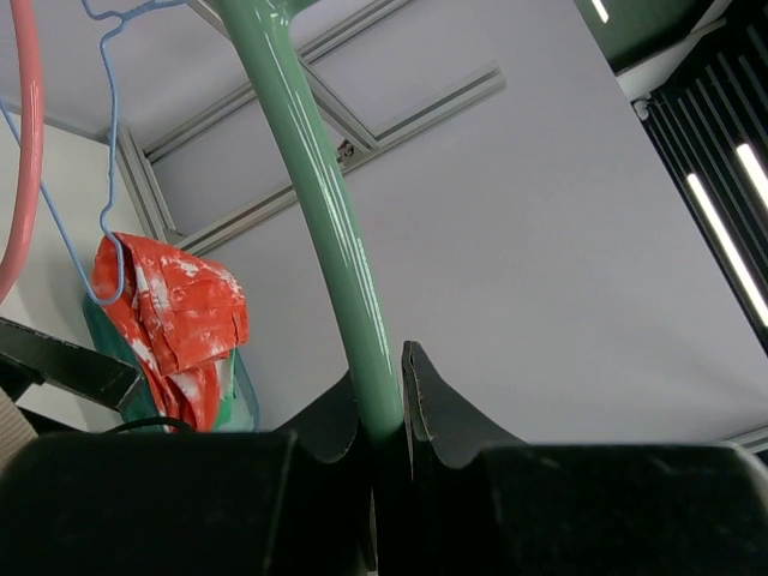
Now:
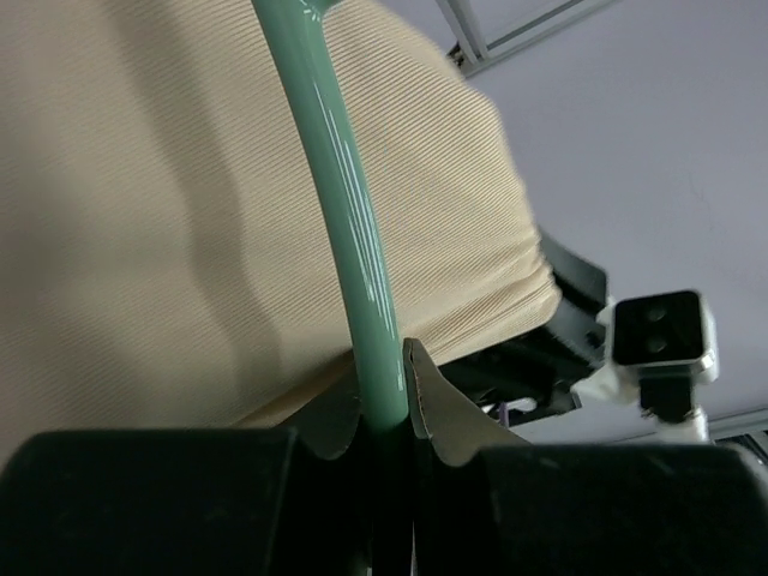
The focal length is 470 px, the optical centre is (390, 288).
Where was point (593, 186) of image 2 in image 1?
[488, 254]
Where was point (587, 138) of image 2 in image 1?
[479, 211]
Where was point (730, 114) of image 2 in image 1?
[596, 186]
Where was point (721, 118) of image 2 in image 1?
[590, 189]
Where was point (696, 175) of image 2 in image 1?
[576, 240]
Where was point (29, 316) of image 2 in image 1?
out of view
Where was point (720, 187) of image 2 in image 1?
[598, 250]
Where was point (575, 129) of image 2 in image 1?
[467, 203]
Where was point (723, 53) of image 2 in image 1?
[583, 136]
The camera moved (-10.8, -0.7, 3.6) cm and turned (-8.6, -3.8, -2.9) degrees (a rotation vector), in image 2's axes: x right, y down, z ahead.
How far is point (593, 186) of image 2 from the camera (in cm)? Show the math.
In image 1: (488, 254)
Lens distortion: small
Without the rotation = (488, 254) rotated by (8.6, 3.8, 2.9) degrees = (527, 187)
Disparity in x = 527 - 593 = -66 px
Pixels from centre = 527 - 390 = 137 px
Depth = (focal length * move right - pixels from centre * move ahead) / disparity = (470 * (-10.8) - 137 * 3.6) / (-66) = (-5076 - 493.2) / (-66) = -5569.2 / (-66) = 84.4 cm
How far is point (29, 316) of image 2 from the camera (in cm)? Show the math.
In image 1: out of view, so can't triangulate
Depth ~ 12.1 cm
